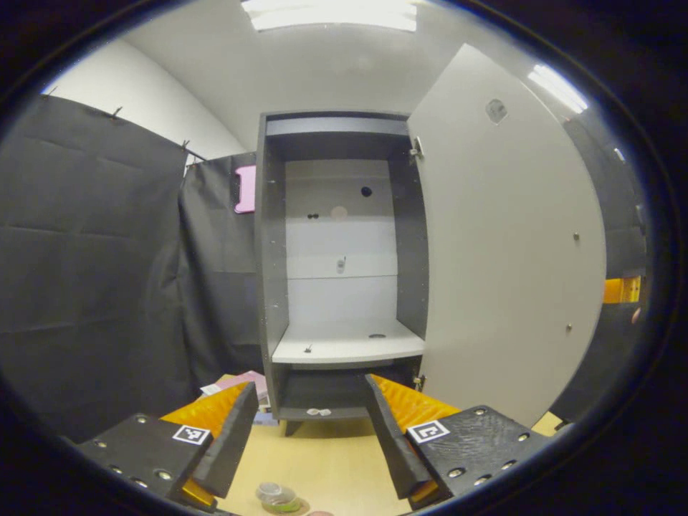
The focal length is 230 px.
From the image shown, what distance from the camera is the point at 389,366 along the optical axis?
29.74 inches

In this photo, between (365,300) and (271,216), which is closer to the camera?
(271,216)

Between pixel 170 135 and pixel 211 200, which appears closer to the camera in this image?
pixel 211 200

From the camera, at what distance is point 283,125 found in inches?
19.12

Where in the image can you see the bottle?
(274,496)

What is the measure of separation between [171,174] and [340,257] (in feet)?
3.703

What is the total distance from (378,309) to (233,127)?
313.5 centimetres

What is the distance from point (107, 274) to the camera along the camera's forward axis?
55.3 cm

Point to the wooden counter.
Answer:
(330,466)

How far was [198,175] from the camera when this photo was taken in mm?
1126

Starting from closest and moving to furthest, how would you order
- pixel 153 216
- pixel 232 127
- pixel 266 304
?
pixel 266 304 → pixel 153 216 → pixel 232 127

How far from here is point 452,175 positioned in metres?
0.379

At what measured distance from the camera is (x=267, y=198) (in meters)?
0.499

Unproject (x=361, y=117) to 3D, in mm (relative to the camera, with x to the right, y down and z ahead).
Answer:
(68, -425, 510)

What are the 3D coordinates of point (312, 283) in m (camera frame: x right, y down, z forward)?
(-0.104, 0.098, 0.763)

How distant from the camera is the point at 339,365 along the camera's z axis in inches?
29.68

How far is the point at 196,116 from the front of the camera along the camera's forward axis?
1.638 meters

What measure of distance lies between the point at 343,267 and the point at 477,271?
1.633 ft

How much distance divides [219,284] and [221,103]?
2510 mm
